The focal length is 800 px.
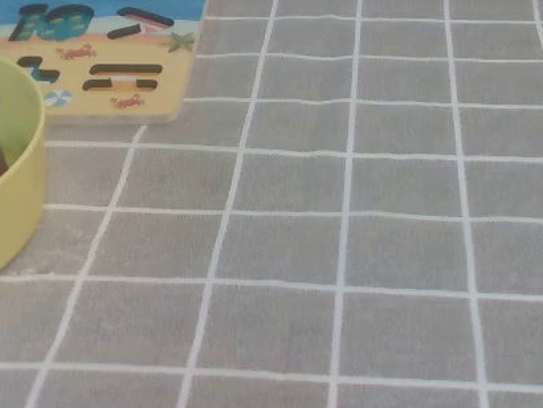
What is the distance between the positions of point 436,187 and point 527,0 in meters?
0.169

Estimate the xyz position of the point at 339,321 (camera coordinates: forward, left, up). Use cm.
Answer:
(28.1, -2.4, -4.1)

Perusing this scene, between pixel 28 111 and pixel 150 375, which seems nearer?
pixel 150 375

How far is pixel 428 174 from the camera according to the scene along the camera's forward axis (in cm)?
33.6

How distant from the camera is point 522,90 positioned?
0.376 metres

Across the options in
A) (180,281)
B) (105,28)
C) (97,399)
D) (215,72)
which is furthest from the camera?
(105,28)

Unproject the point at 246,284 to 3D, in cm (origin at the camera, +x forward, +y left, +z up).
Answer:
(29.7, 0.9, -3.0)

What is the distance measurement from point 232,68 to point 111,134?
0.242 feet

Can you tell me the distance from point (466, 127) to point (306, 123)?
73 millimetres

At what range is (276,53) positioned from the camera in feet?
1.351

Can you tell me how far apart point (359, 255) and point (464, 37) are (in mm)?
167

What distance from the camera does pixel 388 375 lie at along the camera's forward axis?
263 mm

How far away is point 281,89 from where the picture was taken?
38.8 cm

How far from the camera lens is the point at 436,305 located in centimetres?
28.3

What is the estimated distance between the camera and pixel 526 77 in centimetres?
38.3

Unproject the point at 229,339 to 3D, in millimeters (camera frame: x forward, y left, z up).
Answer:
(279, 14, -47)

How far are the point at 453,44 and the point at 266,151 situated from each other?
0.414 feet

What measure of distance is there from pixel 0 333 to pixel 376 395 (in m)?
0.133

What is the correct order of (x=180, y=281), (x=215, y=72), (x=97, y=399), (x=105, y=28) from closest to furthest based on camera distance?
(x=97, y=399), (x=180, y=281), (x=215, y=72), (x=105, y=28)

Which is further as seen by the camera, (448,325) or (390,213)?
(390,213)

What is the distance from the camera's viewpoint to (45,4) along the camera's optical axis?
1.495 ft

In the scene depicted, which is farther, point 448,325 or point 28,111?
point 28,111

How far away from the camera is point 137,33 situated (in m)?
0.428
